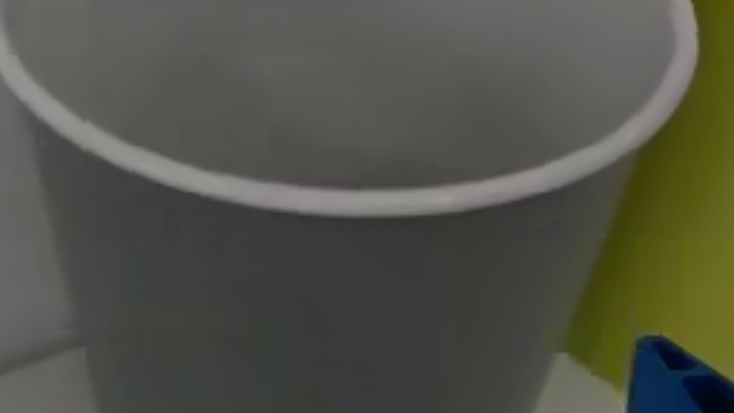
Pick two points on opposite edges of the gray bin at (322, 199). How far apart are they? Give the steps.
Actual size: about 17.3 cm
Edges: (73, 296), (657, 127)
Size in the image = sqrt((657 - 73)^2 + (296 - 127)^2) = 608 px
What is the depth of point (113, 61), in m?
0.412
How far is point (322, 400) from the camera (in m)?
0.311
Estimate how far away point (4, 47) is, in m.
0.307
